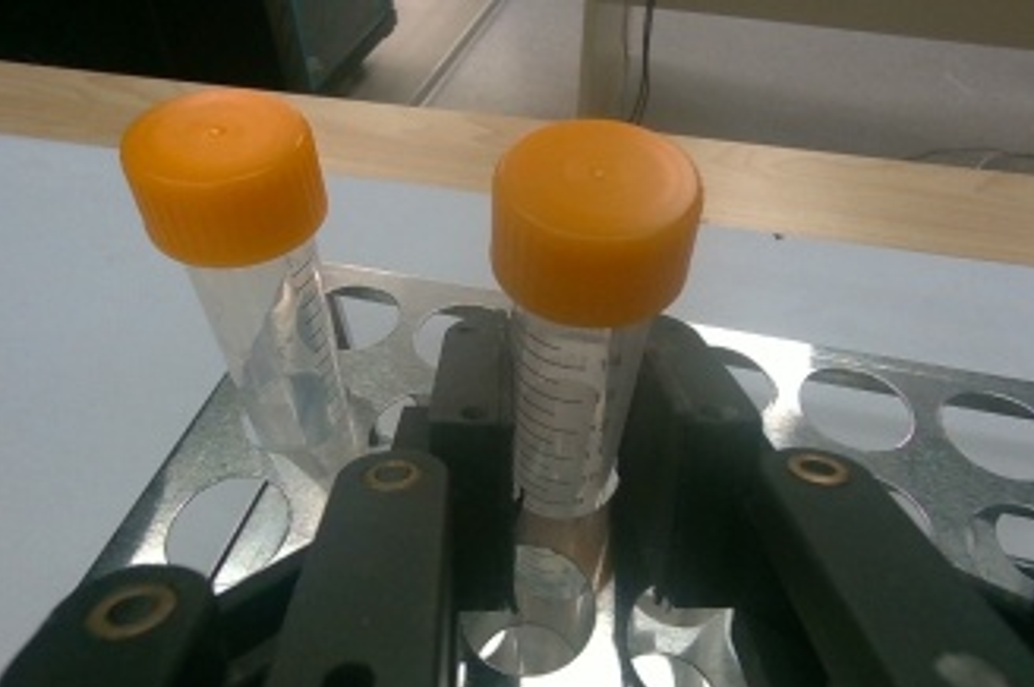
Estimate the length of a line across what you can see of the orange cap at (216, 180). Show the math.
Real size ≈ 2.0 cm
Opposite edges: (139, 206), (312, 148)
Size in pixels = √((312 - 139)² + (206 - 148)²) = 182 px
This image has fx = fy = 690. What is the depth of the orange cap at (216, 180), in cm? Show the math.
Depth = focal length · real size / size in pixels = 690 · 2.0 / 182 = 7.6 cm
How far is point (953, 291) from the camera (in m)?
0.25
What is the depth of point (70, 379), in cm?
22.2
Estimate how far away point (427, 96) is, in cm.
179.2
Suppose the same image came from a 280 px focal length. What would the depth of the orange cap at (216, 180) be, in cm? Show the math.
Depth = focal length · real size / size in pixels = 280 · 2.0 / 182 = 3.1 cm
